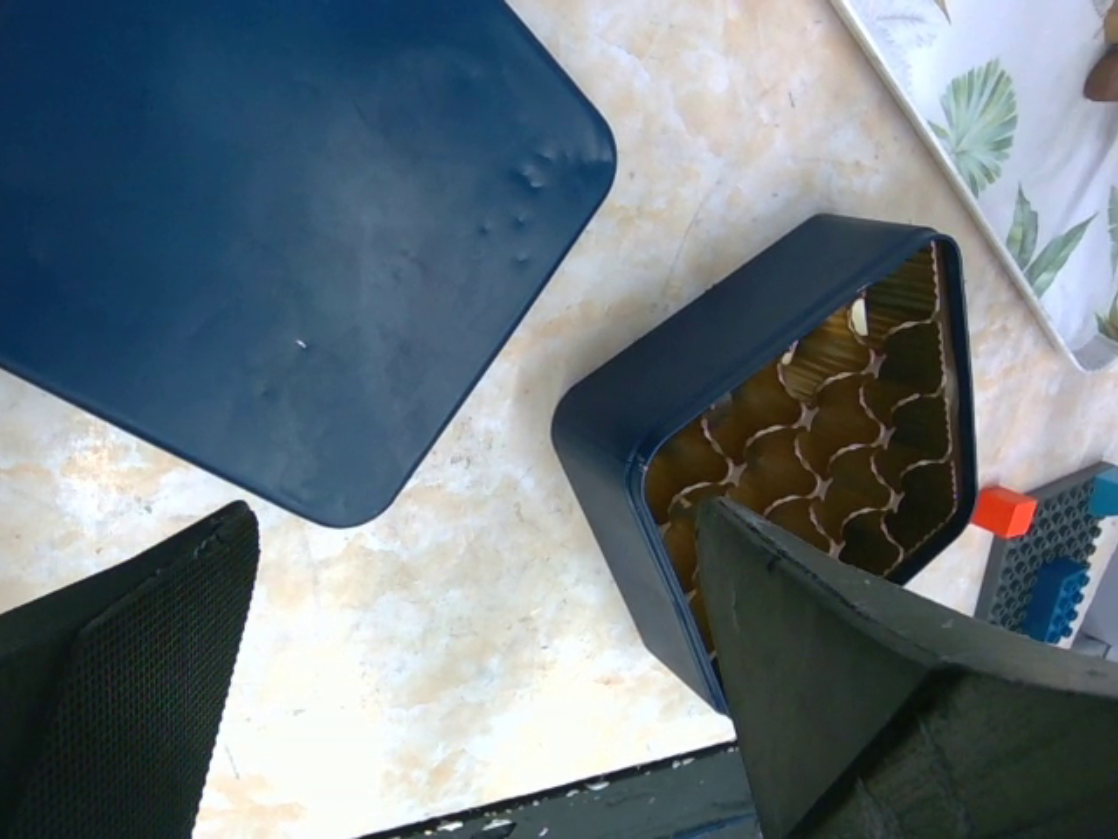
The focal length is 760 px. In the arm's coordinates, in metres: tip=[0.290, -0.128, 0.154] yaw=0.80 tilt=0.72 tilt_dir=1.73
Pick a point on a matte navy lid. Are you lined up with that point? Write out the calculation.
Matte navy lid: at (231, 208)
Spot straight below the gripper: (301, 370)
Error right in the image ≈ -0.018 m
Error up in the image ≈ 0.053 m
Image right, in the arm's axes = (cos(yaw), sin(yaw)) = (cos(0.80), sin(0.80)) = (0.697, 0.717)
Image up, in the arm's axes = (-sin(yaw), cos(yaw)) = (-0.717, 0.697)
Move = error right × image right + error up × image up = -0.018 × (0.697, 0.717) + 0.053 × (-0.717, 0.697) = (-0.051, 0.024) m
New position = tip + move = (0.290, -0.128) + (-0.051, 0.024) = (0.239, -0.104) m
Length of the move = √((-0.051)² + 0.024²) = 0.056 m
Lined up (within 0.02 m)? 0.056 ≥ 0.02, so no
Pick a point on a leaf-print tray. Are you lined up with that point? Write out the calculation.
Leaf-print tray: at (1033, 147)
Spot straight below the gripper: (301, 370)
Error right in the image ≈ 0.401 m
Error up in the image ≈ 0.079 m
Image right, in the arm's axes = (cos(yaw), sin(yaw)) = (cos(0.80), sin(0.80)) = (0.697, 0.717)
Image up, in the arm's axes = (-sin(yaw), cos(yaw)) = (-0.717, 0.697)
Move = error right × image right + error up × image up = 0.401 × (0.697, 0.717) + 0.079 × (-0.717, 0.697) = (0.223, 0.343) m
New position = tip + move = (0.290, -0.128) + (0.223, 0.343) = (0.513, 0.215) m
Length of the move = √(0.223² + 0.343²) = 0.409 m
Lined up (within 0.02 m)? 0.409 ≥ 0.02, so no
